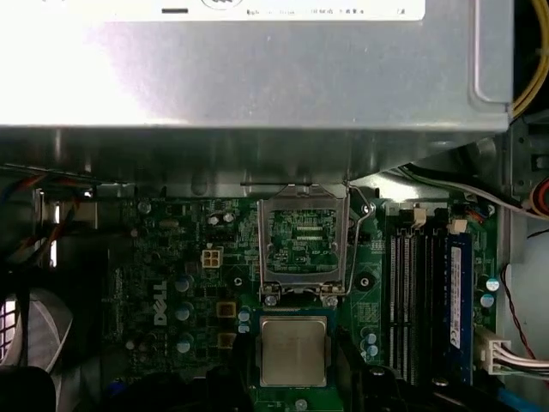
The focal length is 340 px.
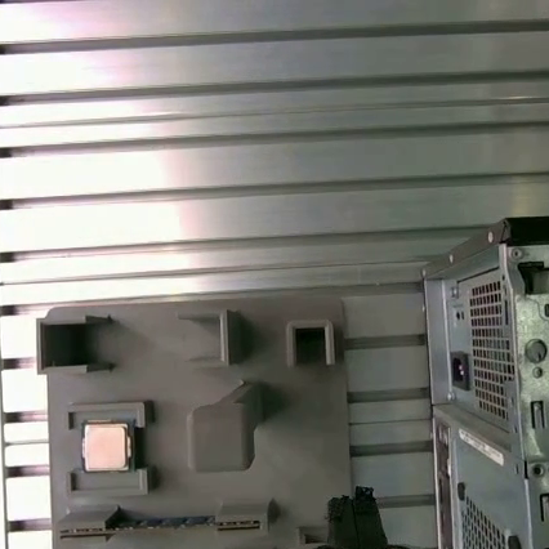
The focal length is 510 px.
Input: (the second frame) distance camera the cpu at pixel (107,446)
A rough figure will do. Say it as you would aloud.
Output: Three hundred fifty-eight millimetres
